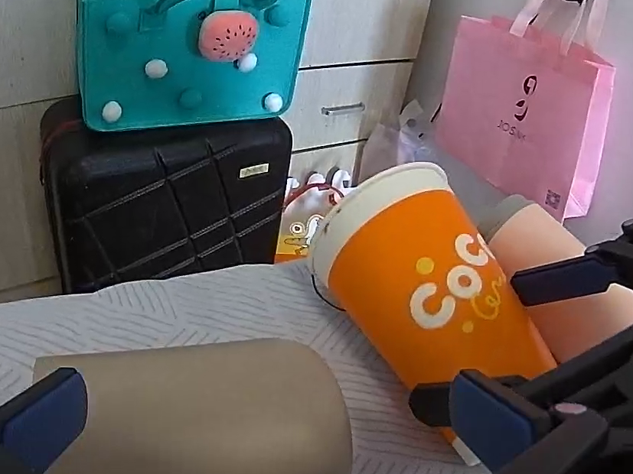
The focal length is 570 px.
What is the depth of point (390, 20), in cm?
105.2
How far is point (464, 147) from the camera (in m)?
0.974
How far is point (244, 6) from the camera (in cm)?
66.8
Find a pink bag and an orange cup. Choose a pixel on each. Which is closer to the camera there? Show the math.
Pink bag: pixel (526, 94), depth: about 82.9 cm
Orange cup: pixel (399, 253), depth: about 25.9 cm
Depths: 25.9 < 82.9
Answer: orange cup
